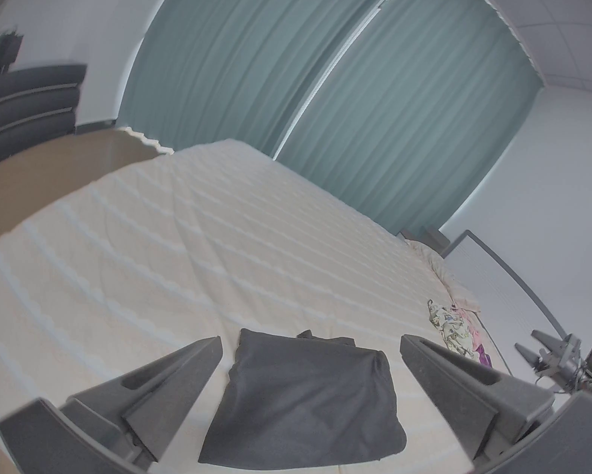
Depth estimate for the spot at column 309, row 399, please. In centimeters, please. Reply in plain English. It's roughly 21.8 centimetres from the lens.
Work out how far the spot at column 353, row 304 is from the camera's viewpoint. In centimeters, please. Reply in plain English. Looks like 48.4 centimetres.
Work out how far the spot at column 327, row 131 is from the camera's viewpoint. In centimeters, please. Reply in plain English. The camera is 139.0 centimetres from the spot at column 327, row 131.
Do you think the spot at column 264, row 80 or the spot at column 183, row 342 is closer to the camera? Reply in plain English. the spot at column 183, row 342
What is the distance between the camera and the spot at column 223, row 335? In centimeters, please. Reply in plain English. 25.8 centimetres or so.
